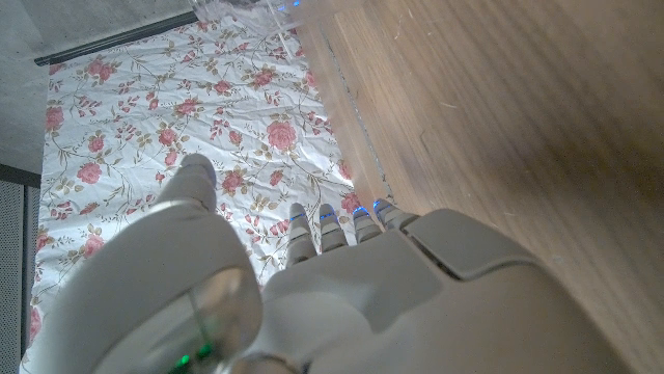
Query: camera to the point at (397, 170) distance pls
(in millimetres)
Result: About 267 millimetres
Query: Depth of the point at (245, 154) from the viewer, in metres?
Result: About 0.644 metres
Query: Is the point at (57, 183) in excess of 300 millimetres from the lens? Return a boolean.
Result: True
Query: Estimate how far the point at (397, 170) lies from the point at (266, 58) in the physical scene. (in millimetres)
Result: About 647 millimetres
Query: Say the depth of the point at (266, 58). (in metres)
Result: About 0.729 metres
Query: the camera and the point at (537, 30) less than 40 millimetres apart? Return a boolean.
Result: False
